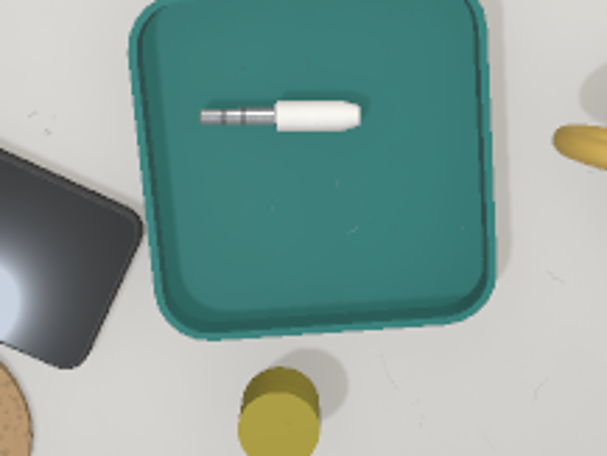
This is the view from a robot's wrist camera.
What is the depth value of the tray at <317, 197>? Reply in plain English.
In camera coordinates, the tray at <317, 197> has a depth of 0.408 m.
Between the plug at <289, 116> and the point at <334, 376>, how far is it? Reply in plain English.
The estimated distance from the plug at <289, 116> to the point at <334, 376> is 0.116 m.
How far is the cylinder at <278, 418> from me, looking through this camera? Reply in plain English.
In this image, the depth of the cylinder at <278, 418> is roughly 0.408 m.
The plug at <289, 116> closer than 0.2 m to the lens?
nope
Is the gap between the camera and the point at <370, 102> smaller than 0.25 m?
nope
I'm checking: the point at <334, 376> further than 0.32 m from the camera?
yep
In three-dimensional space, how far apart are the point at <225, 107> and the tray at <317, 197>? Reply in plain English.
Taking depth into account, the point at <225, 107> and the tray at <317, 197> are 0.052 m apart.
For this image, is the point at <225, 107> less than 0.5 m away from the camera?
yep
